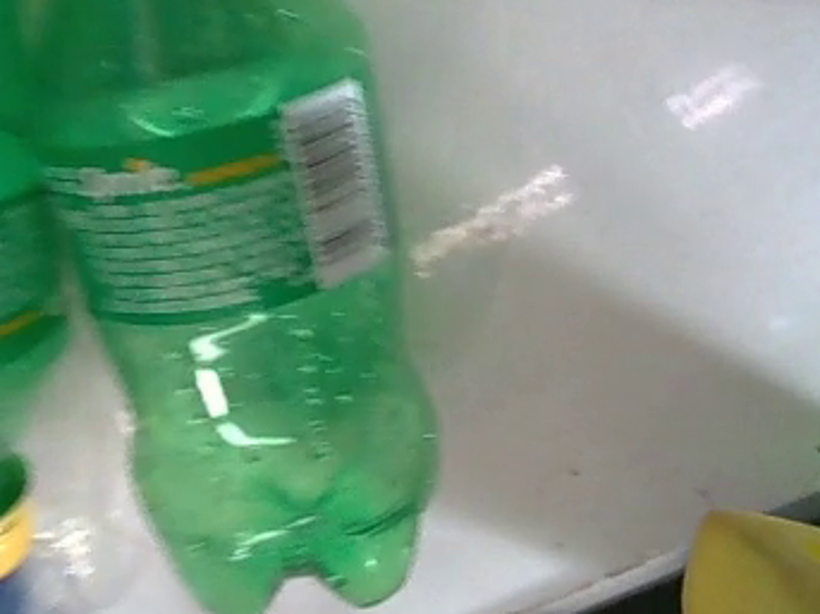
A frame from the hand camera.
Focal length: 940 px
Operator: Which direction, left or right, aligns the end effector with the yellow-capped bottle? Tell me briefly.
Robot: My answer: left.
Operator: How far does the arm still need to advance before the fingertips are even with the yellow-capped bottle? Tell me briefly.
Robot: Approx. 6.0 cm.
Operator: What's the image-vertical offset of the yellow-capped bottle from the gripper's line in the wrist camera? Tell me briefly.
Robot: 0.7 cm up relative to the gripper axis.
